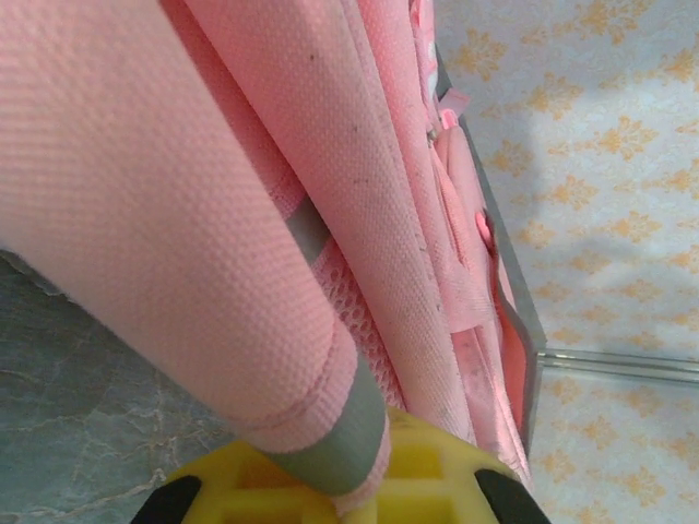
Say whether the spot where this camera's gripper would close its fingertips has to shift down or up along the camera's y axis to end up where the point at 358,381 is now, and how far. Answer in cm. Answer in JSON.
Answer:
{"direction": "up", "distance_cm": 1.9}

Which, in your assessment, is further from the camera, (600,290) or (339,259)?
(600,290)

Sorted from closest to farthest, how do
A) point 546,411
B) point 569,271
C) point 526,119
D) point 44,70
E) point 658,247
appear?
point 44,70 < point 526,119 < point 658,247 < point 569,271 < point 546,411

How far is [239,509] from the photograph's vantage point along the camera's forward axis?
6.0 centimetres

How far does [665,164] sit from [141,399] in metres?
0.561

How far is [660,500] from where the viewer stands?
654mm

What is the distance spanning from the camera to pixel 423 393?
97 millimetres

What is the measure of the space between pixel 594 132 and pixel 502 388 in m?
0.432

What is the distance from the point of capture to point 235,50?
6.9 centimetres

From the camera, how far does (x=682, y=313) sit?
65.2 centimetres

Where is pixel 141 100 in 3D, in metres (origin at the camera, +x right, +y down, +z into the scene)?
(-0.019, -0.015, 0.041)

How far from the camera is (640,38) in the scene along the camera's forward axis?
0.392m

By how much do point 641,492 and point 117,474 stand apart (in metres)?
0.794

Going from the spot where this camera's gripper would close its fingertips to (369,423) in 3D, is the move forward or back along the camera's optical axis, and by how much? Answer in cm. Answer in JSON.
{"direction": "back", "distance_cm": 3.6}

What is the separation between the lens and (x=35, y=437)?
16.3 centimetres

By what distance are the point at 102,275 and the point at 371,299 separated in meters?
0.054

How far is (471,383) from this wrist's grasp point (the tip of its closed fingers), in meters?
0.068

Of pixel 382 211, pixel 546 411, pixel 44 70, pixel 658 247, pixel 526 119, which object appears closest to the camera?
pixel 44 70

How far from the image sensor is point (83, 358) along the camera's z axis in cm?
17.7

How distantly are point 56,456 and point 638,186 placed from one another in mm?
604

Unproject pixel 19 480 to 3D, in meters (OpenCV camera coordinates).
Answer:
(-0.121, 0.081, 0.159)

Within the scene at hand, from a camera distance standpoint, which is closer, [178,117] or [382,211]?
[178,117]

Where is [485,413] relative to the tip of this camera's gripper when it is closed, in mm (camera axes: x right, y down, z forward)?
(49, 18, 57)

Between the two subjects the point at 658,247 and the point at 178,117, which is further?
the point at 658,247

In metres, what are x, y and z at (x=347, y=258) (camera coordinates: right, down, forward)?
(0.001, -0.001, 0.085)

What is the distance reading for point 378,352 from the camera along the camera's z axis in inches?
3.71
